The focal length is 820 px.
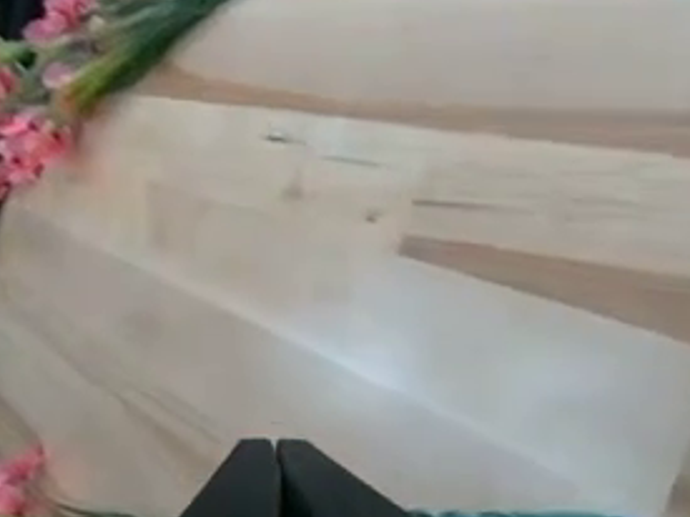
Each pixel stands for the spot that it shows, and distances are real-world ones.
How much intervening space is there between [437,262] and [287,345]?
76mm

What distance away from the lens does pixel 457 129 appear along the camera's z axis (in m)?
0.280

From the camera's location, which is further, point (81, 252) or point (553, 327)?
point (81, 252)

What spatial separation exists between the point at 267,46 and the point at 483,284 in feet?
0.553

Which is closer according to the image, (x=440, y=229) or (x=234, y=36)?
(x=440, y=229)

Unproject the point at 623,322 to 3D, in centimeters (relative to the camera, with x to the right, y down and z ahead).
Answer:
(7.1, 1.7, 22.5)

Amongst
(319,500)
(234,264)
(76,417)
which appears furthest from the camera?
(76,417)

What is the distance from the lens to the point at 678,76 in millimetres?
230

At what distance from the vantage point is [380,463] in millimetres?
273

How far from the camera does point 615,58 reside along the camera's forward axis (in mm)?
244

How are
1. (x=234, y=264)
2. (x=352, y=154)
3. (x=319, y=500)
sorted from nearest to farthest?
1. (x=319, y=500)
2. (x=352, y=154)
3. (x=234, y=264)

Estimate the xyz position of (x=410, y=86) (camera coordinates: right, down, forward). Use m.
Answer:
(0.021, -0.059, 0.299)

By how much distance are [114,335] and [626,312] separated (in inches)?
10.89

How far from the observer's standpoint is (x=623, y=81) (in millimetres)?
241

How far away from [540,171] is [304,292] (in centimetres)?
10.4

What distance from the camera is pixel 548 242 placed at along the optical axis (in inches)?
9.69

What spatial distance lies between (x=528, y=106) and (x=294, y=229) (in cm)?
10.6

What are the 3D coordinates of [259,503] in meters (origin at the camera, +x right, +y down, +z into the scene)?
(-0.009, 0.025, 0.081)

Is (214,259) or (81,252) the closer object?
(214,259)

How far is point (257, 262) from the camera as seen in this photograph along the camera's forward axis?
0.343m

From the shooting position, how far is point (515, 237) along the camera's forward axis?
0.836 feet

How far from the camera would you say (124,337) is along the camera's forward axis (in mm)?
413
